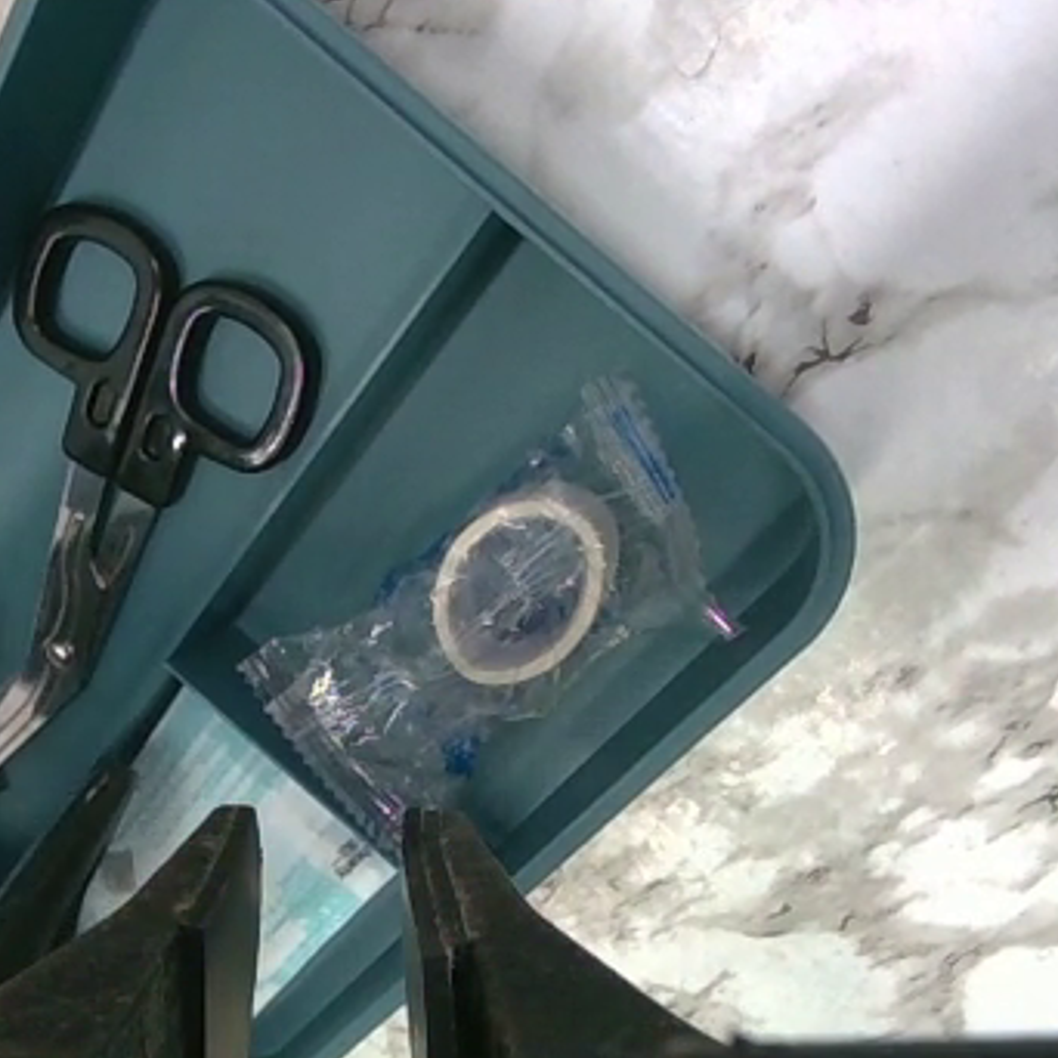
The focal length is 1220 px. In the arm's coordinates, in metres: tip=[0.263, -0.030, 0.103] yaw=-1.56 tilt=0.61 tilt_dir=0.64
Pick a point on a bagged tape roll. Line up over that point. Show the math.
Bagged tape roll: pixel (527, 576)
Spot straight below the gripper: (506, 622)
Offset right in the image ≈ 0.003 m
Offset up in the image ≈ 0.009 m
Image right, in the arm's axes = (cos(yaw), sin(yaw)) = (cos(-1.56), sin(-1.56)) = (0.011, -1.000)
Image up, in the arm's axes = (-sin(yaw), cos(yaw)) = (1.000, 0.011)
Move = offset right × image right + offset up × image up = 0.003 × (0.011, -1.000) + 0.009 × (1.000, 0.011) = (0.009, -0.003) m
Goal = tip + move = (0.263, -0.030) + (0.009, -0.003) = (0.272, -0.033) m
Distance to move = √(0.009² + (-0.003)²) = 0.009 m
Lined up before moving (within 0.02 m)? 0.009 < 0.02, so yes
